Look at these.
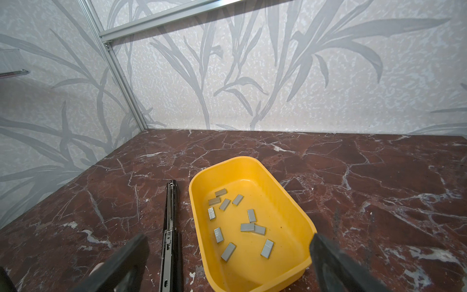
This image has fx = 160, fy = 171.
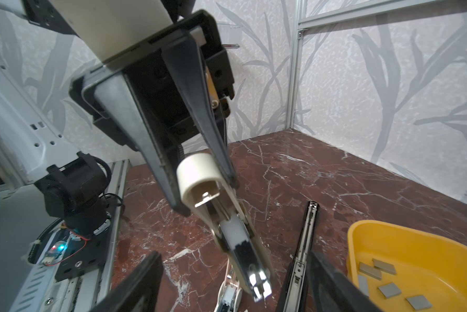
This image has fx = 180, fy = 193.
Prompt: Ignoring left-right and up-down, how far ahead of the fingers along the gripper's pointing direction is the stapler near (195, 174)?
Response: approximately 0.6cm

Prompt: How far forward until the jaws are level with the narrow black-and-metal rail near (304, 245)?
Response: approximately 14.0cm

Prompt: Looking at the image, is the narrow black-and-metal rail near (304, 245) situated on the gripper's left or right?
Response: right

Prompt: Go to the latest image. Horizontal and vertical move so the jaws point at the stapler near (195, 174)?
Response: left: 1.6cm, up: 4.6cm

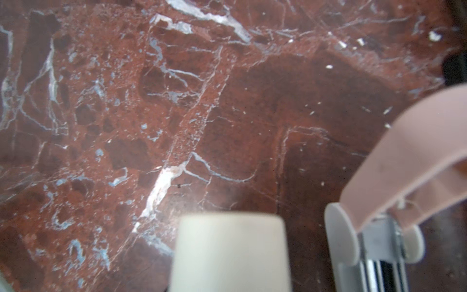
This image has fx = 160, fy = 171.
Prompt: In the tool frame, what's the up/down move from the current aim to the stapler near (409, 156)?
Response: up: 6.7cm

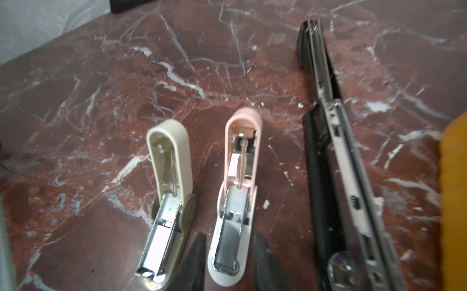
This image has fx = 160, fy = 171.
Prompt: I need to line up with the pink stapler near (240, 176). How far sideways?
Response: right: 1.1cm

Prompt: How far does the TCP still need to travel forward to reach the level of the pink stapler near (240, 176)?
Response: approximately 3.9cm

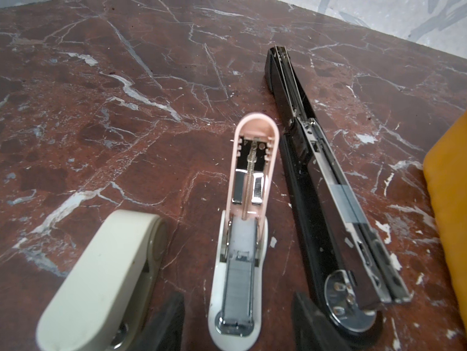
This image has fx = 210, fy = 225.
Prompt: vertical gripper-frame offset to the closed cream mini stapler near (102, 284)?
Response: up: 1.7cm

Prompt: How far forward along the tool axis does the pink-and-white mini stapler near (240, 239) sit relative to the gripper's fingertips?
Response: approximately 3.0cm

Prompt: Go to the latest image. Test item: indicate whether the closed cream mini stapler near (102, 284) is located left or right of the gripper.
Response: left

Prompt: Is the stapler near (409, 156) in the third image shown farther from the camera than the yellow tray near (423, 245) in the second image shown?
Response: no

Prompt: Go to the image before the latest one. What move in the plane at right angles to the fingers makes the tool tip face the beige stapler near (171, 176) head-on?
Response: left: 4.1cm, up: 1.2cm

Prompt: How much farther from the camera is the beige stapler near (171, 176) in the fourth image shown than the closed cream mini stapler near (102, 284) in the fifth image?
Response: 4.3cm

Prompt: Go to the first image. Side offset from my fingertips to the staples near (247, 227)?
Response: right: 4.1cm

